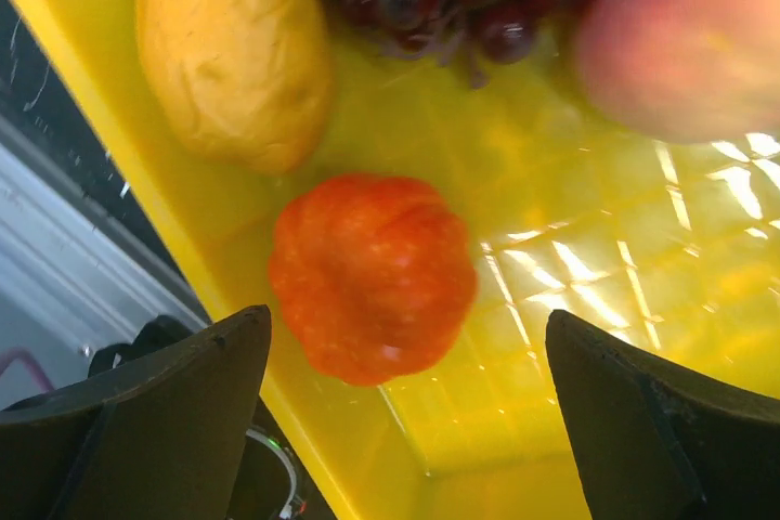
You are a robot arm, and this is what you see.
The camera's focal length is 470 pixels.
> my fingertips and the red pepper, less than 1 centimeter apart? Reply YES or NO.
NO
